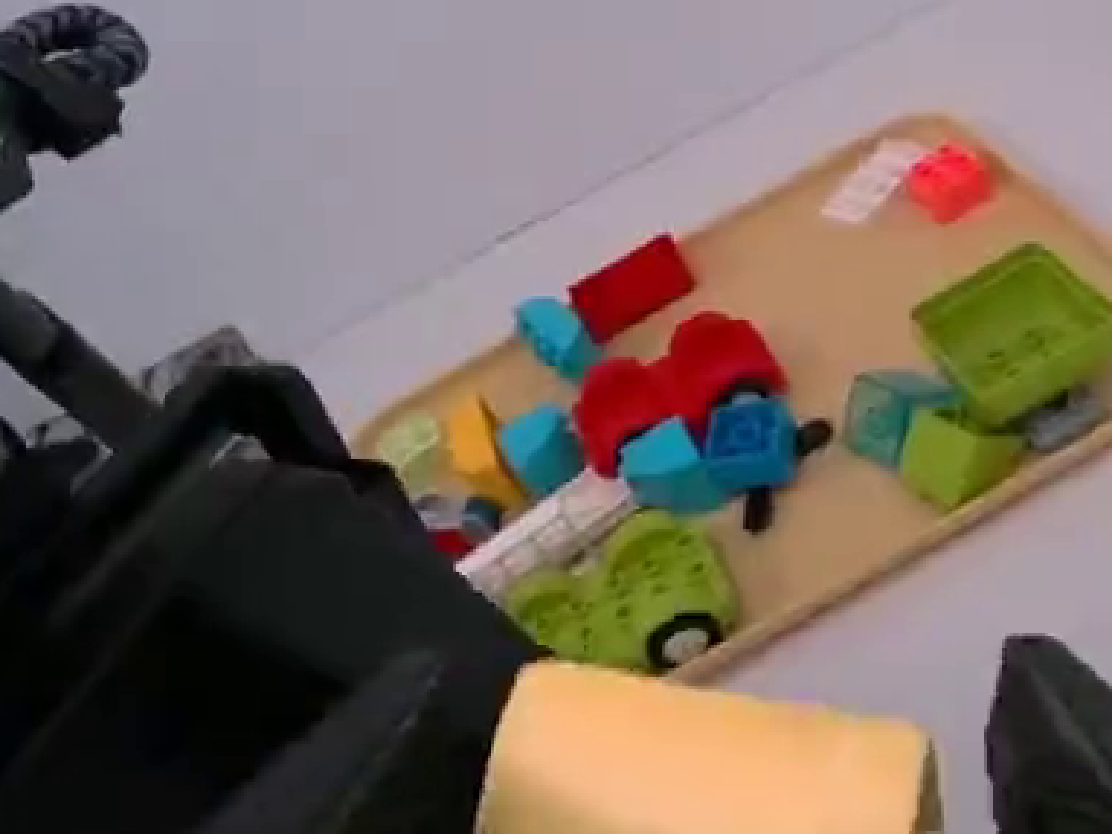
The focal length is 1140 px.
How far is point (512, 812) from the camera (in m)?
0.079
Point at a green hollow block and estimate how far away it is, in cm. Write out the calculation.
Position in the image: (950, 460)
Edges: (904, 442), (999, 479)
Span in pixels = sqrt((999 - 904)**2 + (479 - 442)**2) = 102 px
Actual span ~ 3.8 cm
Depth = focal length * actual span / span in pixels = 1140 * 3.8 / 102 = 42.5 cm
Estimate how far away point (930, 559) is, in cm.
43.1
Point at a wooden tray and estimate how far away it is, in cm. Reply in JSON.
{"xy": [828, 289], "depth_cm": 57.1}
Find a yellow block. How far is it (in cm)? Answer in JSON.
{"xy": [474, 425], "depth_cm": 55.2}
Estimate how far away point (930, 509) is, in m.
0.443
